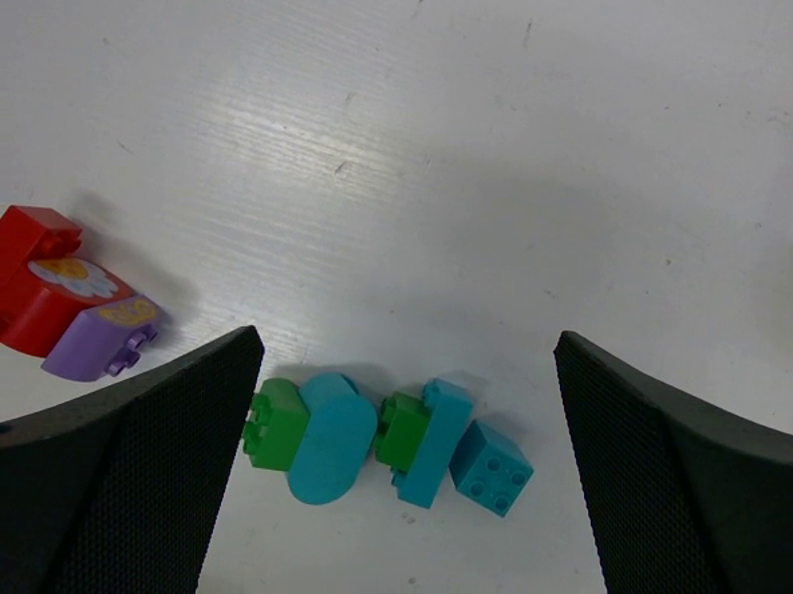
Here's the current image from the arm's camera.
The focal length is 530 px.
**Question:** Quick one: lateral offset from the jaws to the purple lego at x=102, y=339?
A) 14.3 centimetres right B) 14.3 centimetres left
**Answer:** B

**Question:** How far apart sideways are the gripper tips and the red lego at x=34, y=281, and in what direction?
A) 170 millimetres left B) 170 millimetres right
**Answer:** A

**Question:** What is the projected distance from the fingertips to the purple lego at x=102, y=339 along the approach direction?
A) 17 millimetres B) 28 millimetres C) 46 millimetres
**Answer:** C

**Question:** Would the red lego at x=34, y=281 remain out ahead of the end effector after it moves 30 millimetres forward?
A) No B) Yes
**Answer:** B

